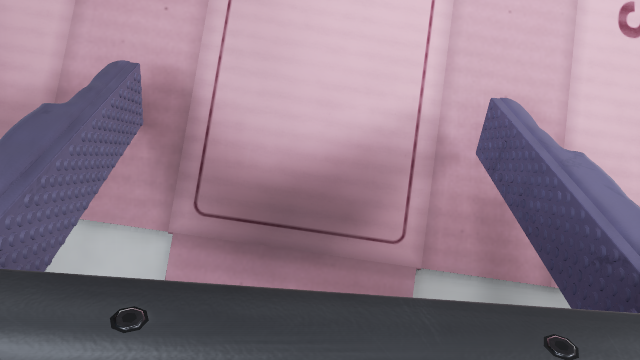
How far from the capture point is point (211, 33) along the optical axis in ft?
0.735

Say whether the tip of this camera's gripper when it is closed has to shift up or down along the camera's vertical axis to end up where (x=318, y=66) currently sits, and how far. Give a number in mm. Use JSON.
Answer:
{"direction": "up", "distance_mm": 21}

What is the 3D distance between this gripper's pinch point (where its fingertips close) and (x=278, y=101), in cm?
2.3

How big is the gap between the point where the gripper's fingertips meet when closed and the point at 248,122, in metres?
0.031

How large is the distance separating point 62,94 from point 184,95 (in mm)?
48

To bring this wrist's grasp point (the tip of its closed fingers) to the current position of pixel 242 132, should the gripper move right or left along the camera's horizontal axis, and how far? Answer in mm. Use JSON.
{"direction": "left", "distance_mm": 30}

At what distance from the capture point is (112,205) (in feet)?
0.701

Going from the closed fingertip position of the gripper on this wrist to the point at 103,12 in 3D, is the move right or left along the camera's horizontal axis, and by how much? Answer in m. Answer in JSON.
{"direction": "left", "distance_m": 0.086}

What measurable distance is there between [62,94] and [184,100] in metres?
0.048

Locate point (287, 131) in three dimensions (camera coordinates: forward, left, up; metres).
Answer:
(0.222, 0.013, 0.020)

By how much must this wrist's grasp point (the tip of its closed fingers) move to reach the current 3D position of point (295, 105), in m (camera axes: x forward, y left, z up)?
(0.017, 0.009, 0.004)

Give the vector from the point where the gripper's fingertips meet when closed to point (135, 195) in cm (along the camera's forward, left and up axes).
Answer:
(0.8, 7.1, -3.2)

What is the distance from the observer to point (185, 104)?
0.723 feet

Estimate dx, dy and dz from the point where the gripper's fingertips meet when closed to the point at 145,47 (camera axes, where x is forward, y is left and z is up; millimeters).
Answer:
(15, 69, 27)

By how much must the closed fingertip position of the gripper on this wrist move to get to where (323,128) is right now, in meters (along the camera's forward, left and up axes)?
(0.017, -0.003, -0.005)

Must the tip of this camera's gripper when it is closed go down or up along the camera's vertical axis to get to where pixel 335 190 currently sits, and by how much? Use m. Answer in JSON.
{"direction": "down", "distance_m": 0.031}

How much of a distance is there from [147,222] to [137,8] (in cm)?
8.7

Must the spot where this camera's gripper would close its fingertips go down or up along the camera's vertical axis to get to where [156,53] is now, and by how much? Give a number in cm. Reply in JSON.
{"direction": "up", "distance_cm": 2.5}

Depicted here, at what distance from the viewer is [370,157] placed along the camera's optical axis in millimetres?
224

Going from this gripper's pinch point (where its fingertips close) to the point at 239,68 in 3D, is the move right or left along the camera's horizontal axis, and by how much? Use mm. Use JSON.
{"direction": "left", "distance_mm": 31}
